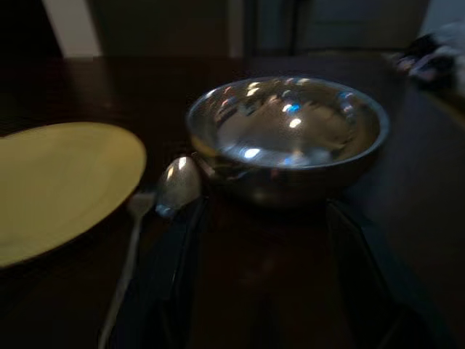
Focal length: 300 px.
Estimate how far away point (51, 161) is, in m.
0.295
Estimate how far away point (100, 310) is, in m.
0.171
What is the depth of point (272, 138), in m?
0.282
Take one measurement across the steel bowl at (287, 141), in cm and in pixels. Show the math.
Physical span ≈ 13.2 cm
Endpoints: (192, 144), (385, 139)
Apparent span = √((385 − 192)² + (144 − 139)²) = 193 px
